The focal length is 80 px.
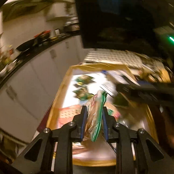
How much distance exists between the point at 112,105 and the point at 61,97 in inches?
5.63

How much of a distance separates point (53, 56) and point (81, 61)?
844 mm

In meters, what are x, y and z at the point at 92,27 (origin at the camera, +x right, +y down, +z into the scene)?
(0.024, -0.310, 0.349)

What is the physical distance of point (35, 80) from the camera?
83.0cm

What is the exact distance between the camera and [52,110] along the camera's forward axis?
7.08 inches

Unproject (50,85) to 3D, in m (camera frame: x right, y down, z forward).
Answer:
(-0.518, -0.016, 1.102)

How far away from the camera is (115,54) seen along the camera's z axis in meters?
0.374

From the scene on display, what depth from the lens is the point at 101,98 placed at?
0.401ft

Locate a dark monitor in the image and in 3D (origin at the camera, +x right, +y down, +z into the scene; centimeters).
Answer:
[121, 22], at (15.9, -31.3, 28.3)

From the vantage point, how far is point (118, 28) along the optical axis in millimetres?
311

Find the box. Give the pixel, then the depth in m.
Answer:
(62, 93), 0.245 m

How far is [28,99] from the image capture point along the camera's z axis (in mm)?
756

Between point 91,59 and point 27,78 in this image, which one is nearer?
point 91,59

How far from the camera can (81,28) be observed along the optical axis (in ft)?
1.209

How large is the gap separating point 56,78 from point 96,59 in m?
0.976

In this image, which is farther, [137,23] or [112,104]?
[137,23]

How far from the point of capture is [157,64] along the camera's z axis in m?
0.297

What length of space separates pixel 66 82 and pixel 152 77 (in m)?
0.325

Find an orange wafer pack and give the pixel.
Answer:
[68,114]

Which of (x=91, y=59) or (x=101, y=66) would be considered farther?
(x=91, y=59)

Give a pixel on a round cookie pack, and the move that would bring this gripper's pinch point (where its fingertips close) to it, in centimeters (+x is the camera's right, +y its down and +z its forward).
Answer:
(95, 114), offset (0.1, -0.1, -2.2)
